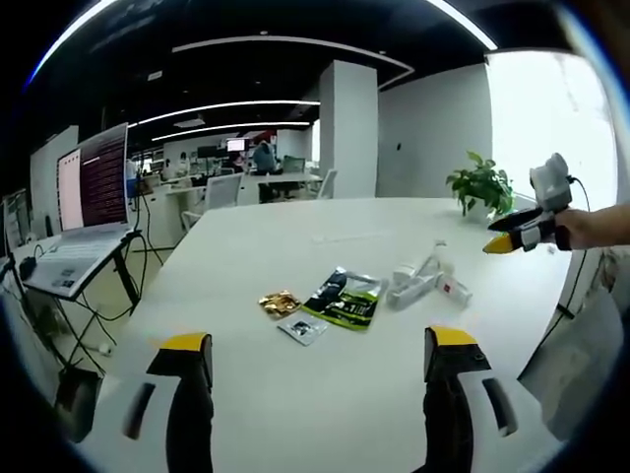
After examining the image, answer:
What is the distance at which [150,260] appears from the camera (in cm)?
186.5

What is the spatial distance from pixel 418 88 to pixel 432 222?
10.288ft

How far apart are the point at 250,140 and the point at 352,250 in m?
5.284

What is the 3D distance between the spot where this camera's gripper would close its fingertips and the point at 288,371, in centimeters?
16.0

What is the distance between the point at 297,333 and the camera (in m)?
0.286

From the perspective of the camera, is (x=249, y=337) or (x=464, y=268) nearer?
(x=249, y=337)

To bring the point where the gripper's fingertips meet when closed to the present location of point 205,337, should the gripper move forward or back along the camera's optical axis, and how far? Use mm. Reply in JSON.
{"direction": "back", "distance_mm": 38}

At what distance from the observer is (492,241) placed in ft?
0.760

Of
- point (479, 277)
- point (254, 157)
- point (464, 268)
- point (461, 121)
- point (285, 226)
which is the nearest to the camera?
point (479, 277)

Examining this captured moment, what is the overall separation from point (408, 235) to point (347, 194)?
8.213 ft

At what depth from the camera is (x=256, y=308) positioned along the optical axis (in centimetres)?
33.9

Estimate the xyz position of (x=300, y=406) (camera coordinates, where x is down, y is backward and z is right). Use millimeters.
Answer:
(190, -176, -21)

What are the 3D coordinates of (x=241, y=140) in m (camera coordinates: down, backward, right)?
(-2.362, -4.500, -1.902)

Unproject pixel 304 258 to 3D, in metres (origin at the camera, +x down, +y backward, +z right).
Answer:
(0.055, -0.521, -0.036)

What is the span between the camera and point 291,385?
20.4 centimetres

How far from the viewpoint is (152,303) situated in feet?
1.028

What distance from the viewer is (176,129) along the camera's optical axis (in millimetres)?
4301

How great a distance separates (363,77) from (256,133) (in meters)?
3.694

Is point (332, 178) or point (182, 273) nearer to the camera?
point (182, 273)

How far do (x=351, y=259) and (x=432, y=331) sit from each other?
425 millimetres

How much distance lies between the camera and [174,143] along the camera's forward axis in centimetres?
447.6

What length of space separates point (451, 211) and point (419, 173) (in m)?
2.262

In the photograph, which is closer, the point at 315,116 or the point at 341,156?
the point at 341,156

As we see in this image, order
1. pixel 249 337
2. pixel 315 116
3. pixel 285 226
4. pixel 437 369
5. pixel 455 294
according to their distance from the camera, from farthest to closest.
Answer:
1. pixel 315 116
2. pixel 285 226
3. pixel 455 294
4. pixel 249 337
5. pixel 437 369

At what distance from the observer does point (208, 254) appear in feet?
1.739

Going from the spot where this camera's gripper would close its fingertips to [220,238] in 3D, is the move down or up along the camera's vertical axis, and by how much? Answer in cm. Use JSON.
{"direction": "up", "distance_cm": 4.3}

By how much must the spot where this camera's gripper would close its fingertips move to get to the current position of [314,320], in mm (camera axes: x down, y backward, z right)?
(83, -190, -5)
